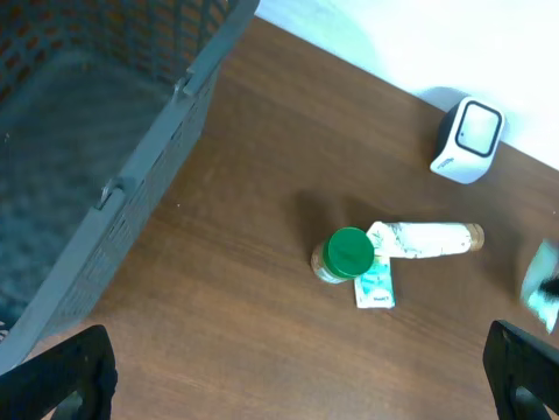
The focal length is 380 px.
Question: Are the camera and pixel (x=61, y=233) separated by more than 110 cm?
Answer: no

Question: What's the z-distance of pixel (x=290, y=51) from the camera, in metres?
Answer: ~0.68 m

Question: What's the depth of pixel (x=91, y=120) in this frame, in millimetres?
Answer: ~556 mm

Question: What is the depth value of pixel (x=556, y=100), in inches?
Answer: ~24 in

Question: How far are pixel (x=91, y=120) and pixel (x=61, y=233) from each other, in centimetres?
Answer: ~17 cm

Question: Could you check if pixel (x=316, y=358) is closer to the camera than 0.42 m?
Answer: no

